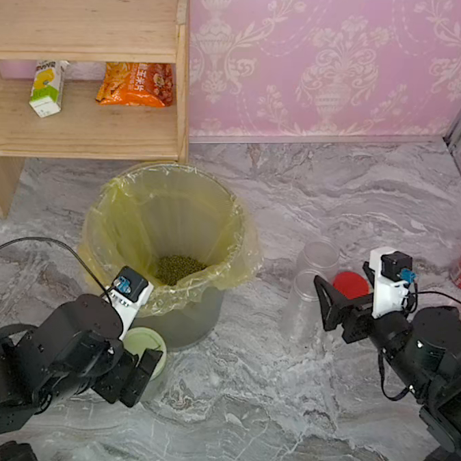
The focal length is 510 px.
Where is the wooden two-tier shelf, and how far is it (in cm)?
(29, 70), 99.0 cm
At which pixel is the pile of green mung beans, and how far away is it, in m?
(173, 267), 0.986 m
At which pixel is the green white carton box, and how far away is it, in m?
(46, 98), 0.945 m
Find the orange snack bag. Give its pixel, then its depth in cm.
(124, 84), 96.6 cm
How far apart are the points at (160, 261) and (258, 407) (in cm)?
31.3
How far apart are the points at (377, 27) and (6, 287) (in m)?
0.904
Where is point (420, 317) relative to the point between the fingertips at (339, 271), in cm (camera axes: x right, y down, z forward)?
4.1, 2.4, -18.3
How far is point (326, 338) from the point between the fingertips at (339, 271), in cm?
19.3
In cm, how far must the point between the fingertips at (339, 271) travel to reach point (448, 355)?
23.1
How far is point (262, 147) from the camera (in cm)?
122.0
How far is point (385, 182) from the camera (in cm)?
115.2
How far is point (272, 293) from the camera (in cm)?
97.4
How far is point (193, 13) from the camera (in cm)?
98.7
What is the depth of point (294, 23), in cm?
101.6
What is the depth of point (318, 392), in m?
0.855
